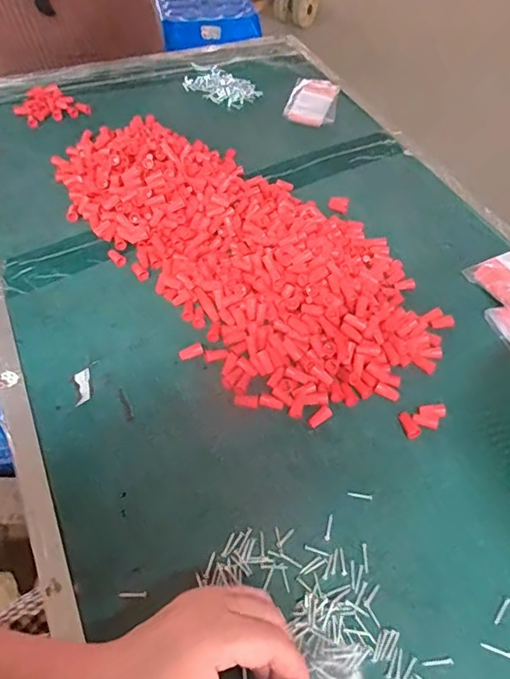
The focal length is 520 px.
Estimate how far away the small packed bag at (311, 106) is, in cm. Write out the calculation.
Edge pixels: (287, 100), (335, 110)
Physical span ~ 7.6 cm
Span in the image = sqrt((335 - 287)**2 + (110 - 100)**2) = 49 px
Distance from the camera = focal length * physical span / span in the image = 520 * 7.6 / 49 = 80.7 cm
